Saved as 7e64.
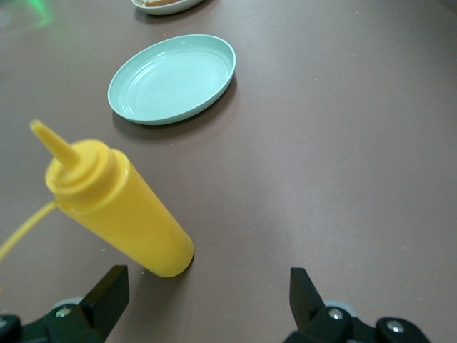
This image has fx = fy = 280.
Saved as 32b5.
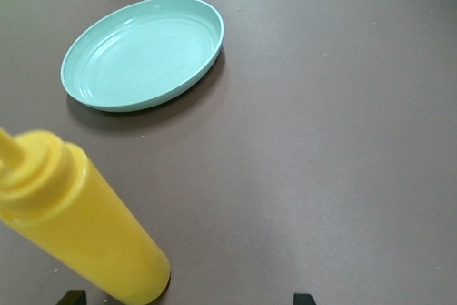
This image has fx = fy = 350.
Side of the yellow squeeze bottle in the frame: left.
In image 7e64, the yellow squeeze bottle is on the left.
